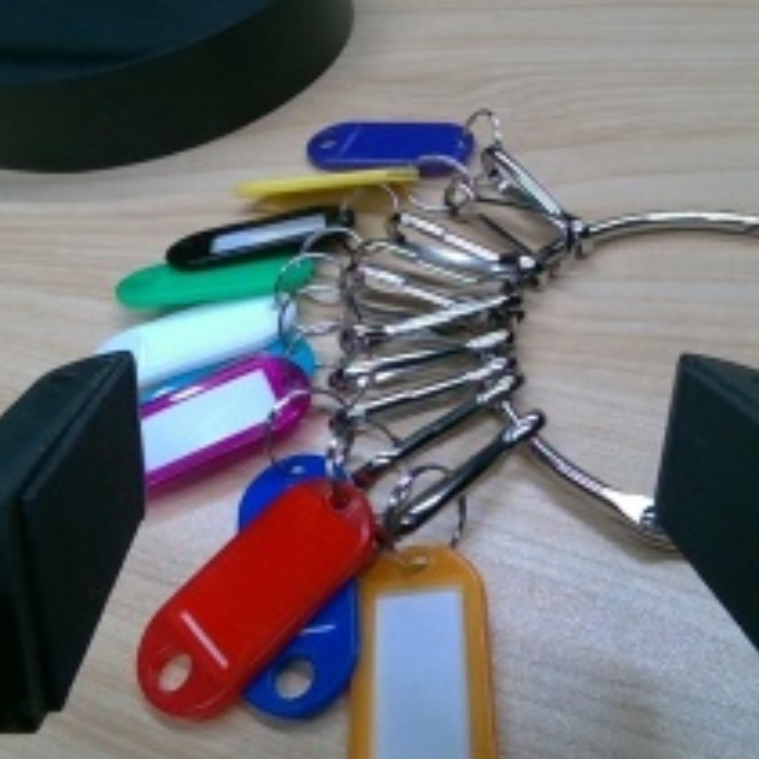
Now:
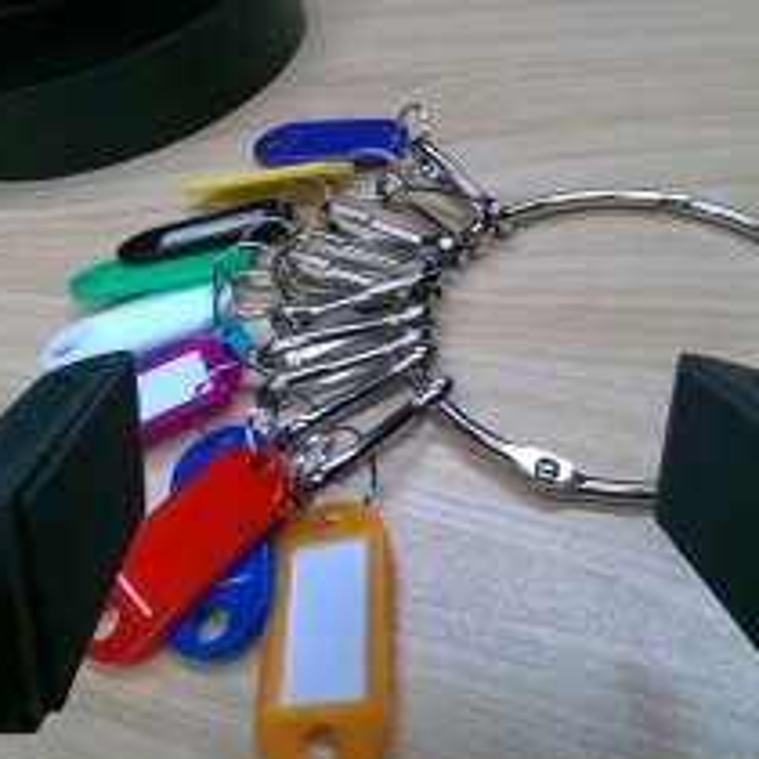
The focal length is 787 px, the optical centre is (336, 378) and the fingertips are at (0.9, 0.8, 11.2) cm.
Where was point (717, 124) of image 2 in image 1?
out of view
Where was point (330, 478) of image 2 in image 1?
[421, 522]
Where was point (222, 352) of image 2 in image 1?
[289, 372]
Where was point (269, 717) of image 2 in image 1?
out of view
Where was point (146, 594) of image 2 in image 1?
[220, 643]
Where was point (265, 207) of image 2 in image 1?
[325, 214]
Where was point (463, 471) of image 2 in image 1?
[556, 513]
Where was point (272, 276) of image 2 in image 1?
[340, 291]
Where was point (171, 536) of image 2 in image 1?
[244, 578]
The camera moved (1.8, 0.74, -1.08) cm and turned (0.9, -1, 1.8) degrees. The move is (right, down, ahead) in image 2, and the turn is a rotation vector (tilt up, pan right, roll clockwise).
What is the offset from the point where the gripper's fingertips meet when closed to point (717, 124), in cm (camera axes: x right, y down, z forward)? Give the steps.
Same point in image 1: out of view, so can't triangulate
Depth by eye: about 20.1 cm
Right of the camera = (x - centre x) * depth / focal length = (717 - 336) * 20.1 / 787 = 9.7 cm
Down from the camera = (y - centre y) * depth / focal length = (124 - 378) * 20.1 / 787 = -6.5 cm
From the fingertips = (right, down, depth) - fingertips = (9.7, -6.5, 20.1) - (0.9, 0.8, 11.2) = (8.8, -7.3, 8.9) cm
Is that point where the fingertips would close? no
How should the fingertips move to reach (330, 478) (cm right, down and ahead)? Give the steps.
Same point in image 1: (421, 522)
Lens distortion: small
With the camera's turn undone = (421, 522) rotated by (-0.9, 1, -1.8) degrees = (440, 532)
Disparity in x = 440 - 330 = 110 px
Pixels from centre = 440 - 336 = 104 px
Depth = (focal length * move right - pixels from centre * move ahead) / disparity = (787 * 1.8 - 104 * (-1.08)) / 110 = (1416.6 - (-112.32)) / 110 = 1528.92 / 110 = 13.9 cm
Right of the camera = (x - centre x) * depth / focal length = (330 - 336) * 13.9 / 787 = -0.1 cm
Down from the camera = (y - centre y) * depth / focal length = (478 - 378) * 13.9 / 787 = 1.8 cm
From the fingertips = (right, down, depth) - fingertips = (-0.1, 1.8, 13.9) - (0.9, 0.8, 11.2) = (-1.0, 1.0, 2.7) cm
Is that point where the fingertips would close? no
